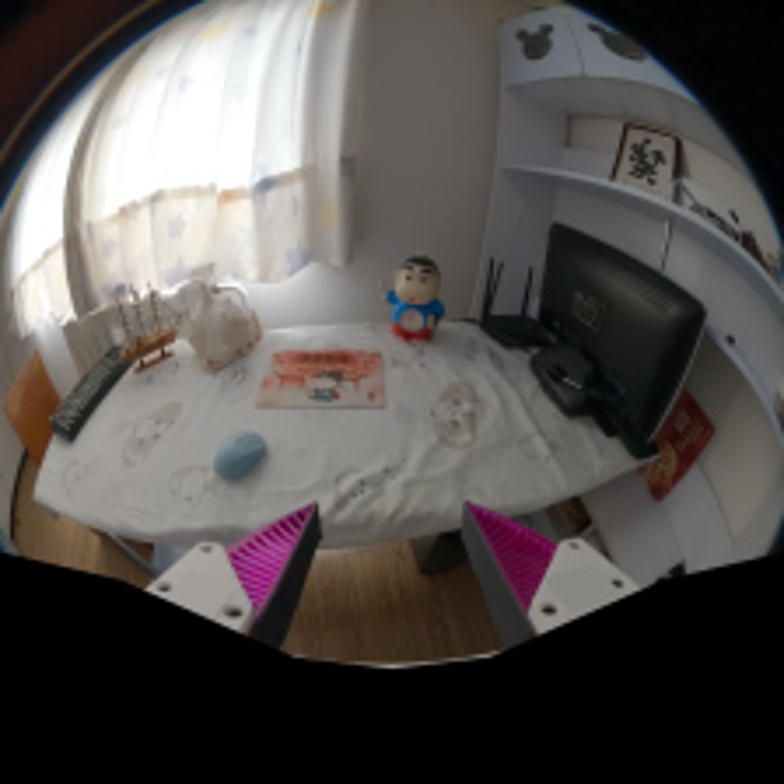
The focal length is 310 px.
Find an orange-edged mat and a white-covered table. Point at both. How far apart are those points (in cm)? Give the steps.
Orange-edged mat: at (323, 376), depth ~ 65.3 cm
White-covered table: at (386, 449), depth ~ 51.4 cm
Offset in the image plane ~ 19.1 cm
Depth offset = 65.3 - 51.4 = 13.9 cm
Distance = sqrt(offset in the image plane**2 + depth offset**2) = sqrt(19.1**2 + 13.9**2) = 23.6 cm
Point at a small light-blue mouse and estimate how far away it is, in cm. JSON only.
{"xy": [239, 456], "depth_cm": 42.9}
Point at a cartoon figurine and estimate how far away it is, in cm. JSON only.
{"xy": [418, 299], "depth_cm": 69.5}
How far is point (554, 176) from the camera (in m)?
0.616
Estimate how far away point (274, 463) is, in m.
0.464
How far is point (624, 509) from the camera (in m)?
0.592
